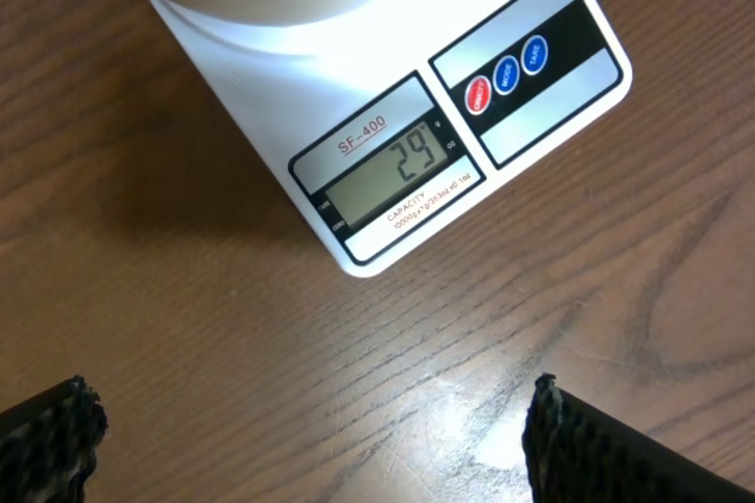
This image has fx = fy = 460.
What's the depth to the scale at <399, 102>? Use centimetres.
19.0 centimetres
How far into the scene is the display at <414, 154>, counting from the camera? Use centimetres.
19.3 centimetres
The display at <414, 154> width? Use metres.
0.019 metres
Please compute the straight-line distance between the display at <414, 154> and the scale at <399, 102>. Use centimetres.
2.2 centimetres
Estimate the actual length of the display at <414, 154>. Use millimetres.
52 millimetres
